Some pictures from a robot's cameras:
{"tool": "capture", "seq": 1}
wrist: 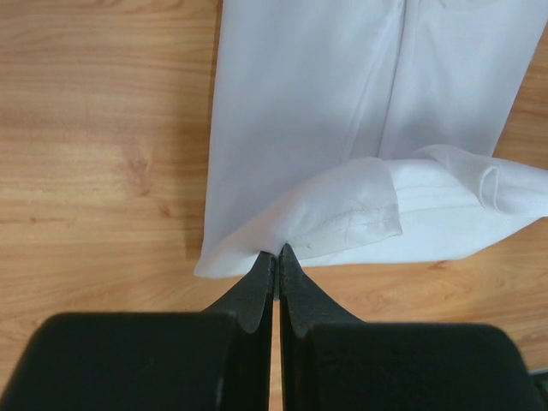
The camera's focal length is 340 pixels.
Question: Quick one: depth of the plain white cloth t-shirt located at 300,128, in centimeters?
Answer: 21.8 centimeters

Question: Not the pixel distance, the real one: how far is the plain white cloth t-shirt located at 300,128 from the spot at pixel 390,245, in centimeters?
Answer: 10.4 centimeters

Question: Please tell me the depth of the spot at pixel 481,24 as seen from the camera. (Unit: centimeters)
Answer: 22.5 centimeters

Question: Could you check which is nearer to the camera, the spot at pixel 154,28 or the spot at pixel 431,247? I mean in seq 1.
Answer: the spot at pixel 154,28

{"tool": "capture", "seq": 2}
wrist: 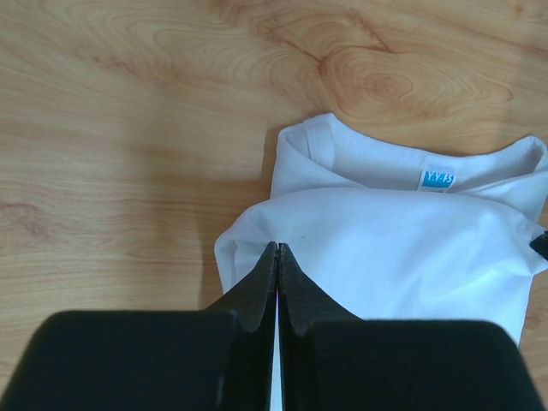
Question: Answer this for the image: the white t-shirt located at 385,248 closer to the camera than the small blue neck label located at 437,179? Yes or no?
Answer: yes

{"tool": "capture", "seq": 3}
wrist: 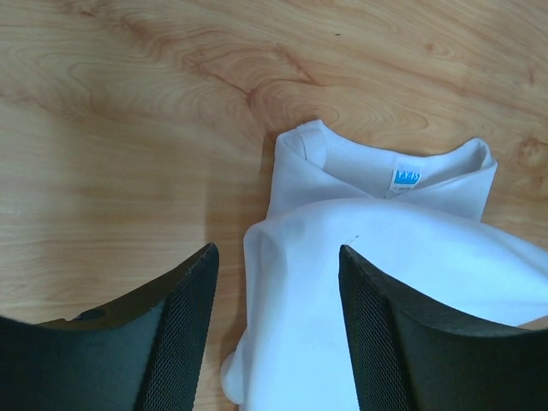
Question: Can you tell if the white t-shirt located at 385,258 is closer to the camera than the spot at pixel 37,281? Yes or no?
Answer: no

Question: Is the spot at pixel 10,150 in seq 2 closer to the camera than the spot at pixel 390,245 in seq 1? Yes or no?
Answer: yes

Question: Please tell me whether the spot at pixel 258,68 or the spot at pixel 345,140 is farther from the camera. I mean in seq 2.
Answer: the spot at pixel 345,140

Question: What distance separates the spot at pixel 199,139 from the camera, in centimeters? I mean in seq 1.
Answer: 20.8 centimeters

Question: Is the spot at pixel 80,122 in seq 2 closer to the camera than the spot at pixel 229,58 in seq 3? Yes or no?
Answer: yes

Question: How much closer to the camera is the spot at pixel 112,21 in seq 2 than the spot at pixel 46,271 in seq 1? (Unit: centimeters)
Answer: 7.9 centimeters

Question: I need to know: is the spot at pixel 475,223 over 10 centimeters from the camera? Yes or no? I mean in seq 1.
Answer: yes

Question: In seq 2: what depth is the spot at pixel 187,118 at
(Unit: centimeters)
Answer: 15.8 centimeters

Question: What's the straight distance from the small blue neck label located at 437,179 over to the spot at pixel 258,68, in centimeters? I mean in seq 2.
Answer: 13.3 centimeters

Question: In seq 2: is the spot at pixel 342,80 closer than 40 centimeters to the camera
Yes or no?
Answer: yes

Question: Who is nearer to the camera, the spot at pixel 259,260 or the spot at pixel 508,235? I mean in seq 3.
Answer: the spot at pixel 259,260

